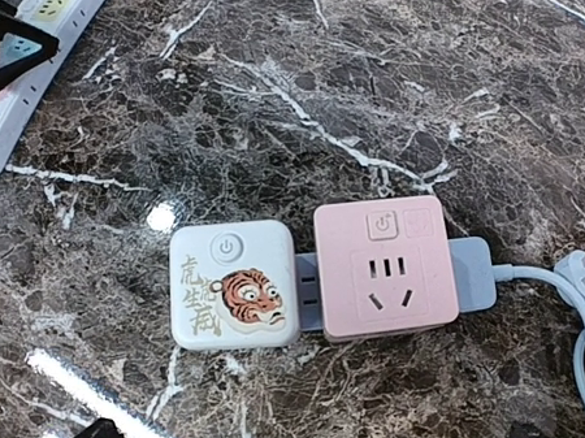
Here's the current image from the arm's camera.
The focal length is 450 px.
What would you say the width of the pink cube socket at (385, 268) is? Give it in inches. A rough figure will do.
2 inches
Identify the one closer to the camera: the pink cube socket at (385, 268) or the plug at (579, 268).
The pink cube socket
